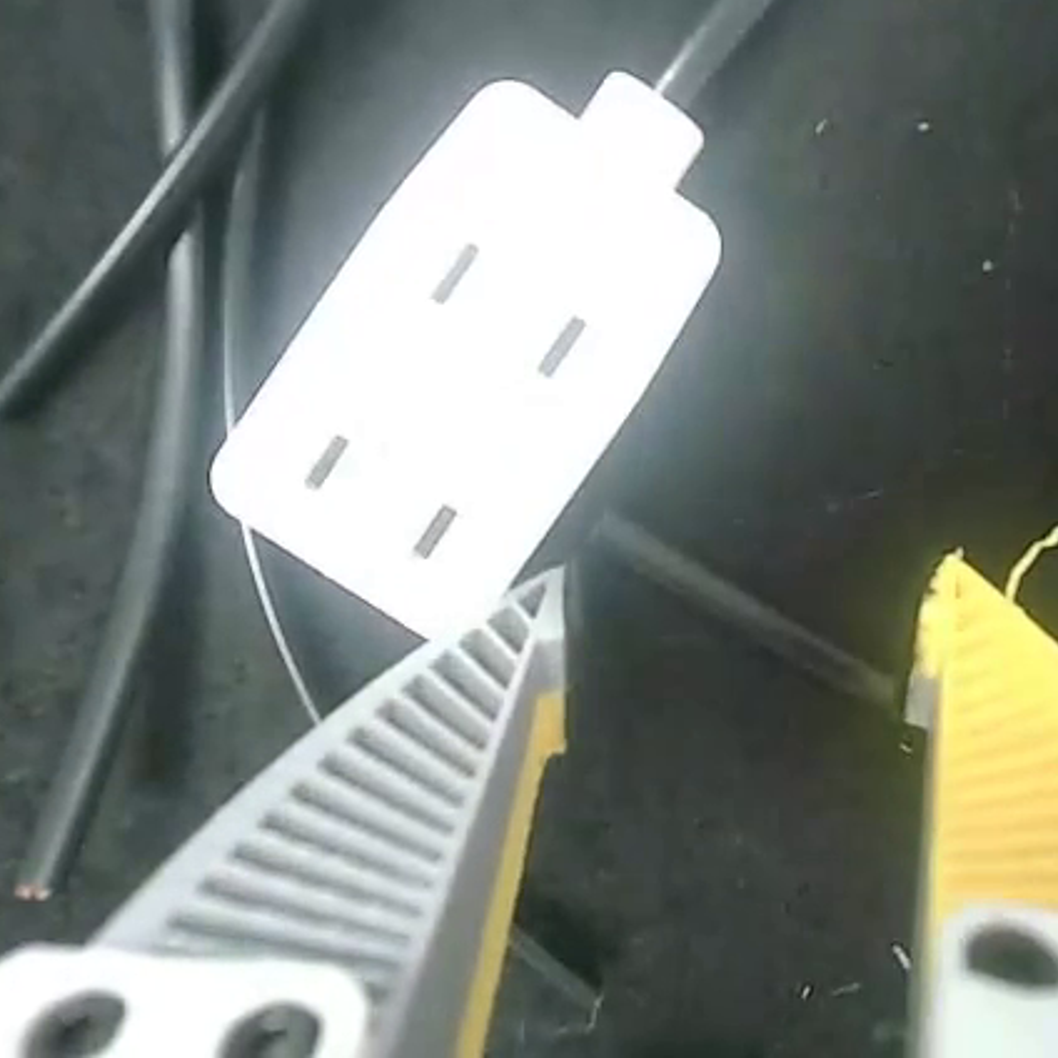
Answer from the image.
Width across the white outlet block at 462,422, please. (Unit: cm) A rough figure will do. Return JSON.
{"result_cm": 3}

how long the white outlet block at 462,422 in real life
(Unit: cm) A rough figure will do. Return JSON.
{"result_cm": 6}

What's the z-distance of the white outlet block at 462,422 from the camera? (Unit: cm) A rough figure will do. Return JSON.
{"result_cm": 11}

